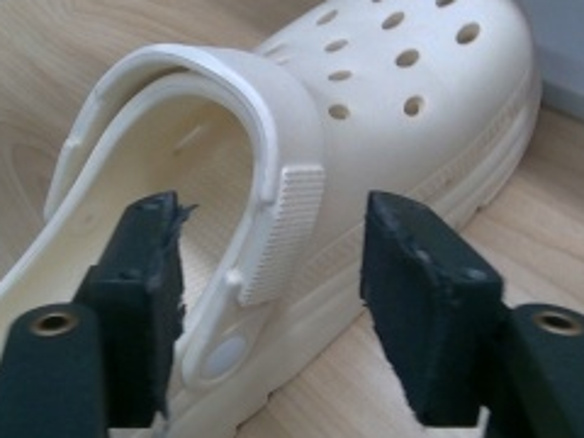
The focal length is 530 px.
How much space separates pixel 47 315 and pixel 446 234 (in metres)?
0.06

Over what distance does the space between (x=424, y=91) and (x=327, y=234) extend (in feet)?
0.18

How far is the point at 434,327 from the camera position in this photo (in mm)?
77

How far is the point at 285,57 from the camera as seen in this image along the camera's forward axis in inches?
7.42

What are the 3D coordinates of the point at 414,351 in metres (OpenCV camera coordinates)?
(0.018, 0.020, 0.083)

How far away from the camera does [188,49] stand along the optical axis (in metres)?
0.14

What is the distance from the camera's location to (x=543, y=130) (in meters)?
0.23

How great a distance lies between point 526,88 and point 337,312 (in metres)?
0.10

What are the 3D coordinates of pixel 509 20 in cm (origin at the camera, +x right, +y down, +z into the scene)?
(7.2, -6.6, 18.4)

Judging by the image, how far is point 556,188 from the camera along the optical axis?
21.7 cm

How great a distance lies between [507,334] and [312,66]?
12.6 cm

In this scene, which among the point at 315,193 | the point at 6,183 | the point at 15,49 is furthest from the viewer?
the point at 15,49

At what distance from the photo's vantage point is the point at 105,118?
16.3cm

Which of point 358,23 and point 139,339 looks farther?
point 358,23

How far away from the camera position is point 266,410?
190 mm

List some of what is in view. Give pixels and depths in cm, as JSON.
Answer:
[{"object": "strap", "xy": [288, 208], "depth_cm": 13.0}]

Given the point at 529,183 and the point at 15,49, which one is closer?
the point at 529,183

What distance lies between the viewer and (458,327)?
7.7 cm
